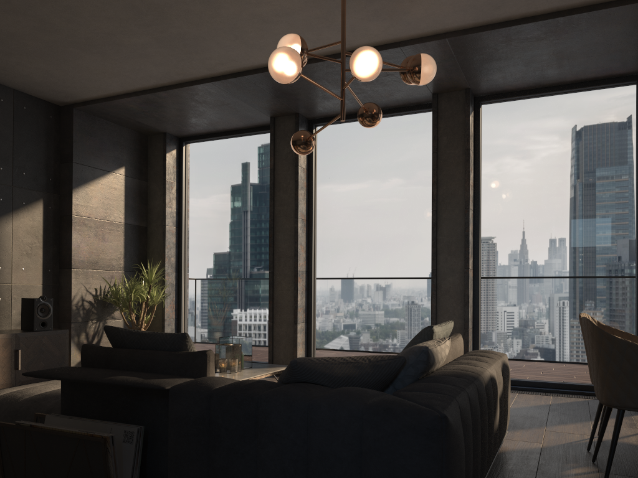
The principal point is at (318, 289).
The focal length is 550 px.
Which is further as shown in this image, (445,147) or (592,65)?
(445,147)

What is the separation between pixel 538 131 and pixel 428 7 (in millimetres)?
2066

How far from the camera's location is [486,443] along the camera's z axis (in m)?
2.44

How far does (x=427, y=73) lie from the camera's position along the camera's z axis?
3.43 meters

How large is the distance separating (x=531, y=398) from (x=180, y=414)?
3.85 meters

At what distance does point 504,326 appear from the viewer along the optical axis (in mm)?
5610

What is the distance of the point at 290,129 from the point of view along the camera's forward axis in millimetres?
6362

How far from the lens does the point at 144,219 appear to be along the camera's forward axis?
720 cm

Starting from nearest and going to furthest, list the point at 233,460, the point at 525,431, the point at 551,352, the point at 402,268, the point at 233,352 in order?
the point at 233,460, the point at 525,431, the point at 233,352, the point at 551,352, the point at 402,268

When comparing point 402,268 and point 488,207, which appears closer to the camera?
point 488,207

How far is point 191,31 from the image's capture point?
444cm

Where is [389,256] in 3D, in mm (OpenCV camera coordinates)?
(788, -371, 6129)

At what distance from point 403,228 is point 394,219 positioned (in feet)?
0.50

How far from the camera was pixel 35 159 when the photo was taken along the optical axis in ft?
19.5

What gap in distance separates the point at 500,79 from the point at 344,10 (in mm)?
2358

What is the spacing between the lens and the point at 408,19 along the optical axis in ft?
13.8

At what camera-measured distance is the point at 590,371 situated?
11.2ft

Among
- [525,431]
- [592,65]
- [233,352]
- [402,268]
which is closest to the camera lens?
[525,431]

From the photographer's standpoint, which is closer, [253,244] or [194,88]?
[194,88]

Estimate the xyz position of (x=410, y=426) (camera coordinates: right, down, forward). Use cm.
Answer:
(29, 44, 178)

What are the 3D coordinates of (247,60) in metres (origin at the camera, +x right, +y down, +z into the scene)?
(-0.65, -2.08, 4.98)

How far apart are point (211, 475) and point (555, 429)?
8.98 feet

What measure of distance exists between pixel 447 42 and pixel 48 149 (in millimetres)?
4385
